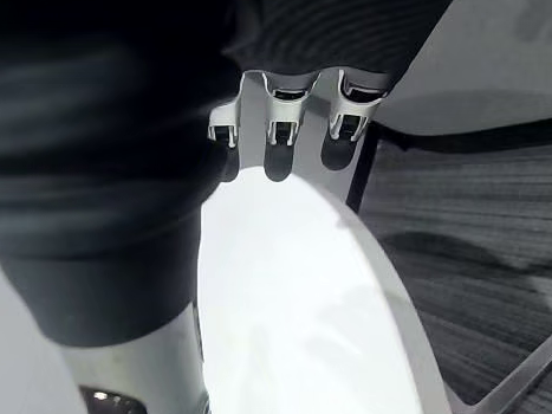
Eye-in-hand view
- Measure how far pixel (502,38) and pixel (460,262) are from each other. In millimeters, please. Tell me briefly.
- Estimated: 488 mm.
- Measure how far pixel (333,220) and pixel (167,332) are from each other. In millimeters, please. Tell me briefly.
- Estimated: 199 mm.
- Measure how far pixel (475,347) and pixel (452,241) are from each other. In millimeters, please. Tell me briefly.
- Estimated: 218 mm.
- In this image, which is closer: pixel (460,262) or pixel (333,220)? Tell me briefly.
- Pixel (333,220) is nearer the lens.
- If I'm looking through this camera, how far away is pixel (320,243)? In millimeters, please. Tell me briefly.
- 248 mm or so.
